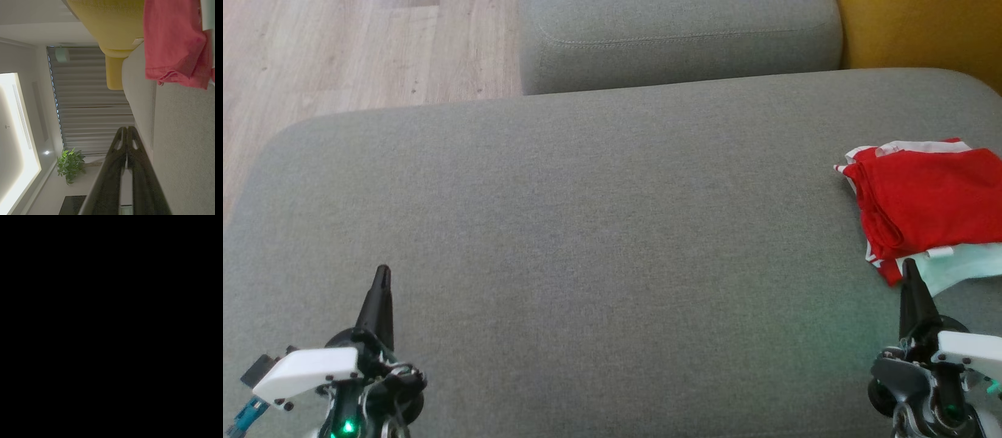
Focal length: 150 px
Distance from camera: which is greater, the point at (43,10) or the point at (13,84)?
The point at (13,84).

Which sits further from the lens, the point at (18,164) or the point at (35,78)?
The point at (35,78).

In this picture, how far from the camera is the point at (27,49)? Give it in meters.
3.54 m.

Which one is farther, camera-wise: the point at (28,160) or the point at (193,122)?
The point at (28,160).

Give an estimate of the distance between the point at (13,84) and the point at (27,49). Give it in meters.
1.06 m.

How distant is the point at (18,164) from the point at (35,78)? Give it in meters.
2.00 m.

